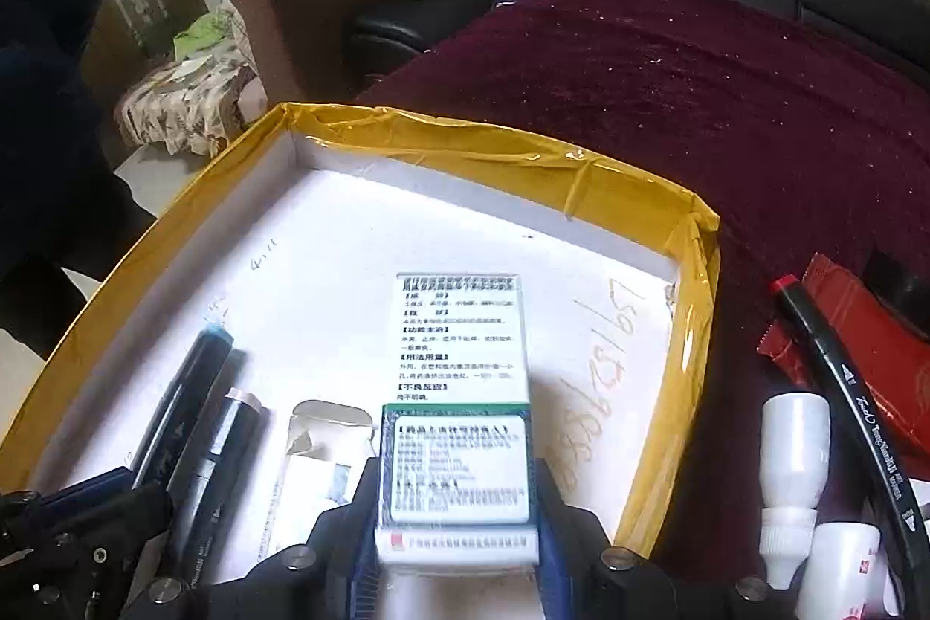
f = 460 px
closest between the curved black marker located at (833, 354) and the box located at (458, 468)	box
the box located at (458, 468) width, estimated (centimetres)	3.4
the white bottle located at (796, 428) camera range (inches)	4.4
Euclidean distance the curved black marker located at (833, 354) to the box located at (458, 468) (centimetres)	13.3
